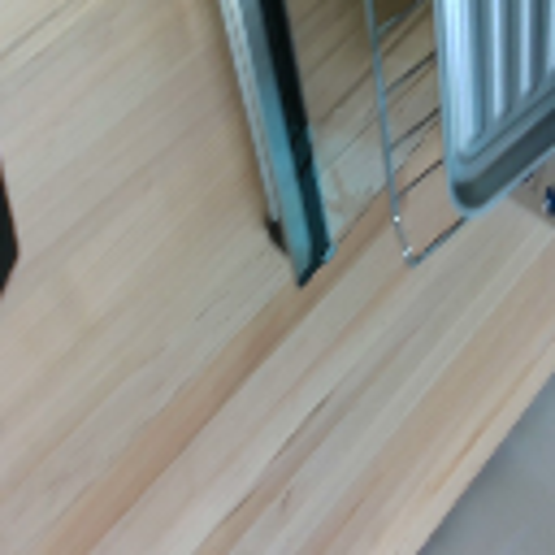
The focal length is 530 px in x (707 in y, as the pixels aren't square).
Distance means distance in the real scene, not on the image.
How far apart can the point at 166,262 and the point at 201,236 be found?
24mm

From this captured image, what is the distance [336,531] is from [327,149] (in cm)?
32.2

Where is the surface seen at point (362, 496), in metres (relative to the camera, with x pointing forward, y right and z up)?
(0.552, 0.086, -0.170)

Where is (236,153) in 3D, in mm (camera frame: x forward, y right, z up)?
(325, -25, 56)

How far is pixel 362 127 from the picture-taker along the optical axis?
36.0 centimetres

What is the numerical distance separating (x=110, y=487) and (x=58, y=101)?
0.631 feet

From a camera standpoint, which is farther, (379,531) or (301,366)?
(379,531)

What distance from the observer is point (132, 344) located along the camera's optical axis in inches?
12.90

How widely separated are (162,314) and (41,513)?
11.6 cm

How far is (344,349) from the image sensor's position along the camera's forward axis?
0.453 metres

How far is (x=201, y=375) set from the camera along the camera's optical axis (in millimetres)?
369

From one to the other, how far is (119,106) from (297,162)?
0.097 m

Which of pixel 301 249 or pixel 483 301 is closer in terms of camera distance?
pixel 301 249

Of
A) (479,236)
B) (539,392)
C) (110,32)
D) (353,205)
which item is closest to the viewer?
(110,32)

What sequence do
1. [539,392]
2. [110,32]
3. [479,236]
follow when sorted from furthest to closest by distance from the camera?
[539,392]
[479,236]
[110,32]

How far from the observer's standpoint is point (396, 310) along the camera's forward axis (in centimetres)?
47.8

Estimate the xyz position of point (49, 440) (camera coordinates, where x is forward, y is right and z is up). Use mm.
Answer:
(316, -133, -72)

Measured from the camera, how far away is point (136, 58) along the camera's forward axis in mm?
272

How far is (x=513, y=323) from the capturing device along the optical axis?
2.034ft

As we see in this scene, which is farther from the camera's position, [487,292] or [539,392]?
[539,392]

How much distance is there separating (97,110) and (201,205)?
0.248 ft

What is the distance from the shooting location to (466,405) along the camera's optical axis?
622 mm

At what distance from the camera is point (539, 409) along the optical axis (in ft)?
2.533
